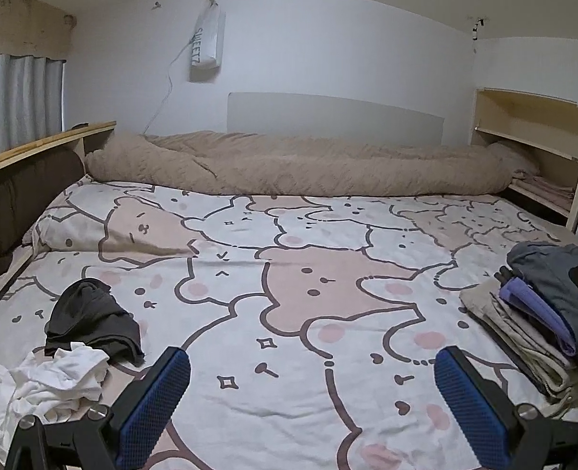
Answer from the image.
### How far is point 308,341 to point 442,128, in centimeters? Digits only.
148.3

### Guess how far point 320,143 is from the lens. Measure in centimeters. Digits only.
121.1

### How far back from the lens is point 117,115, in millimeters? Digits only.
1127

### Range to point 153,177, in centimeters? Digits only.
95.6

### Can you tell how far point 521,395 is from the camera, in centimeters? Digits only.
28.5

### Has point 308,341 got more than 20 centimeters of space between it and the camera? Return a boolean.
True

